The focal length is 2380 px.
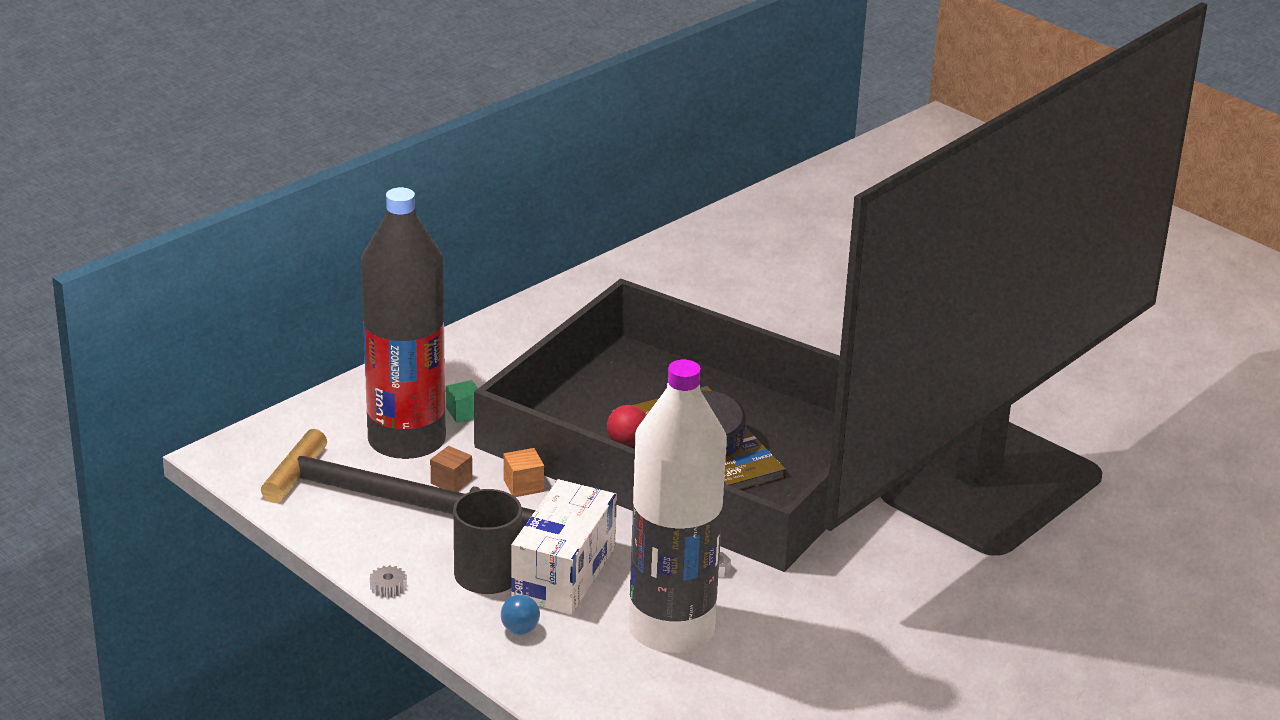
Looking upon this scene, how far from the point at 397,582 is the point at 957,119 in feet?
4.31

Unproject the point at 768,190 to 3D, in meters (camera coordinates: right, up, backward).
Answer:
(0.173, 0.228, -3.195)

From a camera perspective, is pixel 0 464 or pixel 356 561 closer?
pixel 356 561

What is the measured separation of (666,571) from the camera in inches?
91.46

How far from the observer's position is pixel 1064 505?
2.59 m

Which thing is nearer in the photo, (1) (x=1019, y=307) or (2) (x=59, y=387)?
(1) (x=1019, y=307)

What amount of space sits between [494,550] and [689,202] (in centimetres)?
107.9

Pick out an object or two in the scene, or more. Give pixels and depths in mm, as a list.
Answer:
- box (564,546): 2401 mm

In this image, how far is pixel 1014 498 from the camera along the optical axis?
260.0cm

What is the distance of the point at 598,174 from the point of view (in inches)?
126.73

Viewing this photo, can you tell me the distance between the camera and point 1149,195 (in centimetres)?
264.2

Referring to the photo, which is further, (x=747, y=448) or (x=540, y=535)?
(x=747, y=448)

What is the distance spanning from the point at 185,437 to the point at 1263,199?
4.622ft

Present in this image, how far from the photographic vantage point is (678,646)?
237.4cm

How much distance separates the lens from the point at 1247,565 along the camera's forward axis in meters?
2.53

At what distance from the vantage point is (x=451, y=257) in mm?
3077

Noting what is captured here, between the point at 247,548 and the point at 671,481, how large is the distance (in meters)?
0.94

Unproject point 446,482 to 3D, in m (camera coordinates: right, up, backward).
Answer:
(-0.211, -0.134, -2.591)
